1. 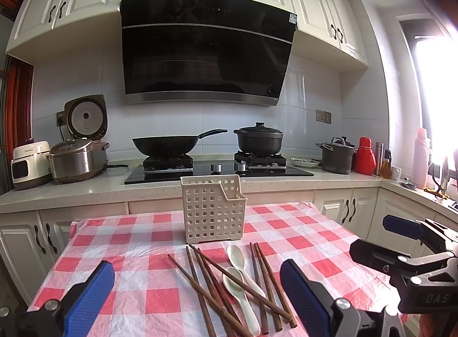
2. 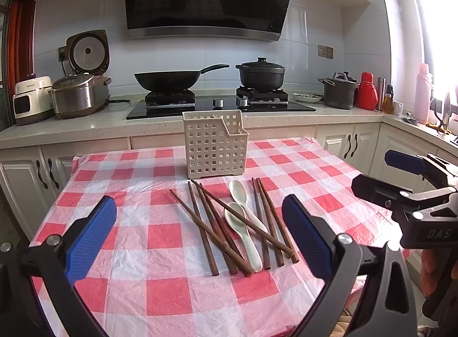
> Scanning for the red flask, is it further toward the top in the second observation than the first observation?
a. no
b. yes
b
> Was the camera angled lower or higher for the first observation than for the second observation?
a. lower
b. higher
b
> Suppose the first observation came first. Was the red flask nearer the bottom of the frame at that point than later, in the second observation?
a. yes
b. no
a
